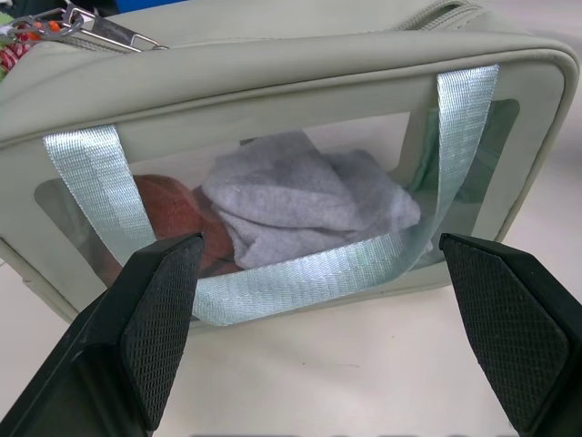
[INFO] real distance the spot at pixel (192, 188) to the spot at pixel (529, 161): 6.6 inches
[INFO] the panel at (300, 196) z distance from camera: 7.6 inches
[INFO] nearer the camera, the spot at pixel (195, 279) or the spot at pixel (529, 161): the spot at pixel (195, 279)
[INFO] the spot at pixel (192, 188) camera depth: 7.5 inches
[INFO] lens-to-silvery-green strap at (300, 272) distance: 7.1 inches
[INFO] 3D distance between the silvery-green strap at (300, 272) and the panel at (300, 196): 1.6 inches
[INFO] estimated depth of the spot at pixel (510, 23): 5.8 inches
